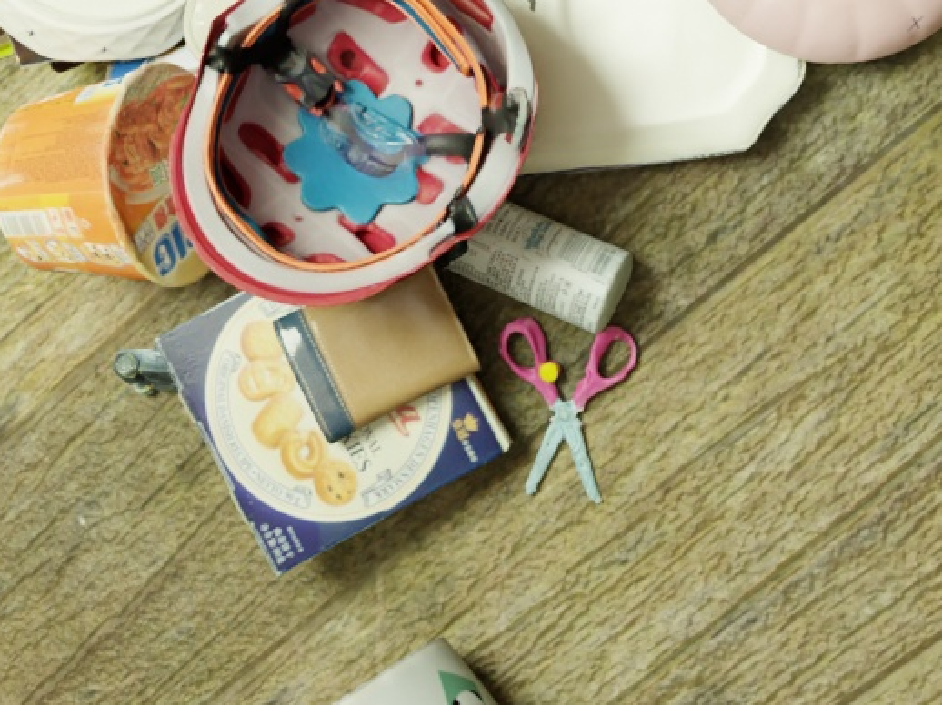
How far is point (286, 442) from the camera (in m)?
1.110
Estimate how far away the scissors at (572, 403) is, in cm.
111.0
